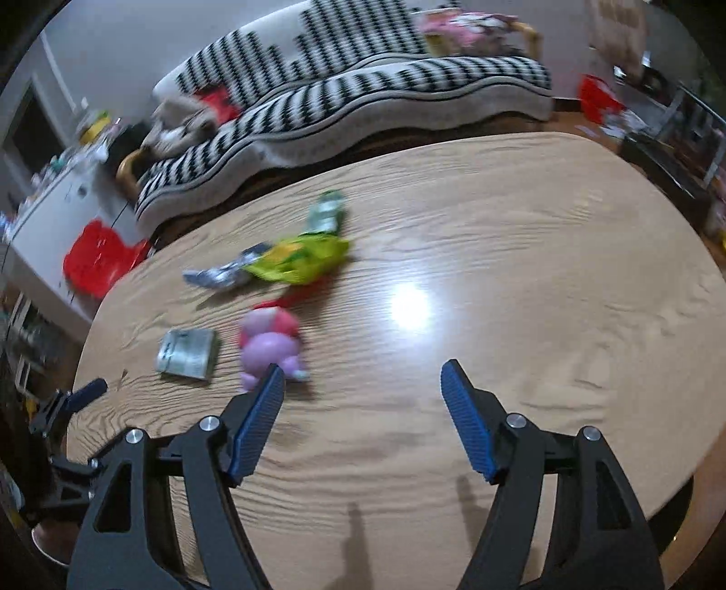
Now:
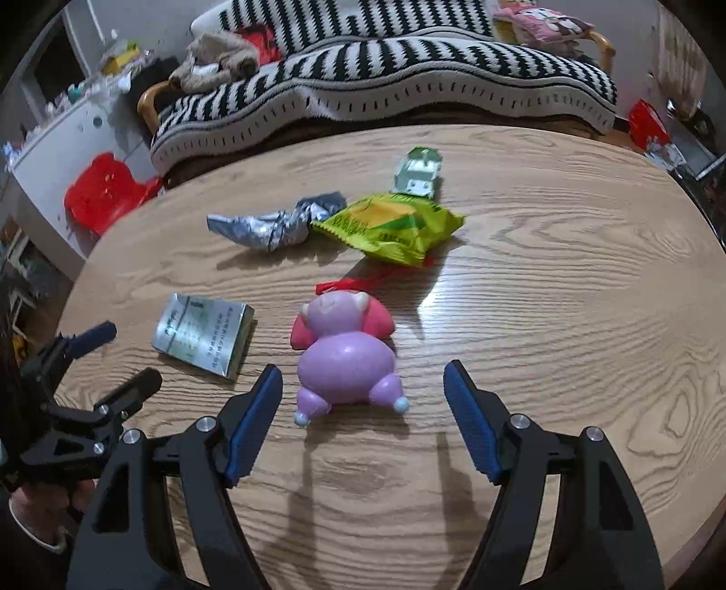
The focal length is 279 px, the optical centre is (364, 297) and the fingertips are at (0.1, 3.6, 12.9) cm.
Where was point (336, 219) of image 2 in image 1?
[259, 262]
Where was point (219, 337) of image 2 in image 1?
[198, 354]
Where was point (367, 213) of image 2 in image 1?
[276, 254]
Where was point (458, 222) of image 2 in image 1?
[345, 245]
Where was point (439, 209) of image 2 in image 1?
[328, 240]
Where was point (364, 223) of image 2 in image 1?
[275, 261]
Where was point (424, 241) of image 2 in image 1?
[310, 267]
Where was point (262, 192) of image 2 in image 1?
[225, 245]
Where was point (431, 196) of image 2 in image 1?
[332, 229]
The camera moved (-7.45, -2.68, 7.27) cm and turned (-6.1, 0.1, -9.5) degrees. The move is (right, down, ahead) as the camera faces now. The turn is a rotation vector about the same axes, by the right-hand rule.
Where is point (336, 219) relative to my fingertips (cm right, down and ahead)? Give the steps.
Same point in image 1: (259, 262)
Lens distortion: too large to triangulate
Estimated depth ≈ 17.8 cm
Right of the camera ≈ -1.9 cm
Down from the camera ≈ -5.1 cm
Offset = (right, down, depth) − fingertips = (-1.9, -5.1, 17.8) − (0.1, 3.6, 12.9) = (-2.0, -8.7, 4.9) cm
Between the fingers? no
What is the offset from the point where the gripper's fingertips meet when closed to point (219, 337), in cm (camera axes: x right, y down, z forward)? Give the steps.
Same point in image 1: (198, 354)
Lens distortion: significant, but it mostly cancels in the depth
Without the rotation = (198, 354) rotated by (6.1, -0.1, 9.5) degrees = (194, 296)
Shift in y = 296 − 337 = -41 px
Pixels from centre = 296 − 297 = -1 px
Depth = (focal length × move down − pixels from centre × move ahead) / shift = (279 × (-2.68) − (-1) × 7.27) / (-41) = (-747.72 − (-7.27)) / (-41) = -740.45 / (-41) = 18.1 cm
Right of the camera ≈ -10.5 cm
Down from the camera ≈ 2.9 cm
Offset = (right, down, depth) − fingertips = (-10.5, 2.9, 18.1) − (0.1, 3.6, 12.9) = (-10.6, -0.7, 5.2) cm
Between the fingers? no
